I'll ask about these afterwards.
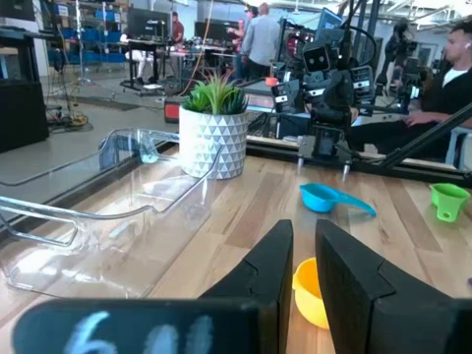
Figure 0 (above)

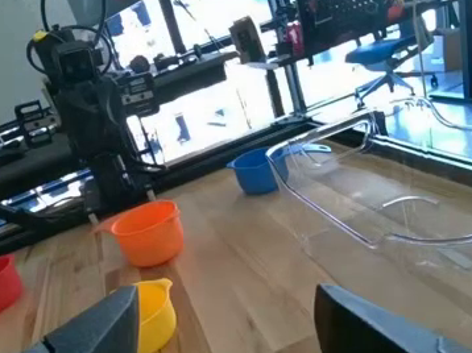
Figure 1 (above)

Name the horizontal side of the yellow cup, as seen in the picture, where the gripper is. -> Right.
